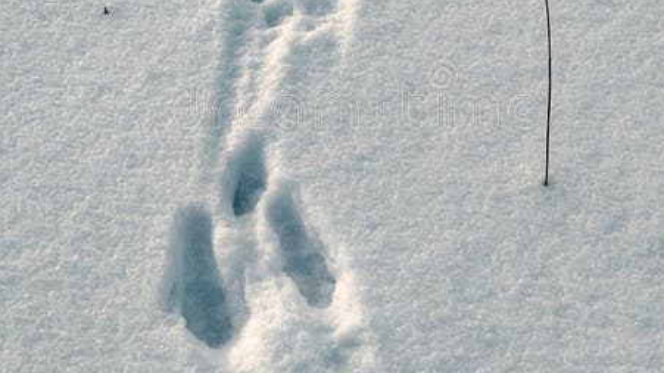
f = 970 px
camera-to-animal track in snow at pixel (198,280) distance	82 cm
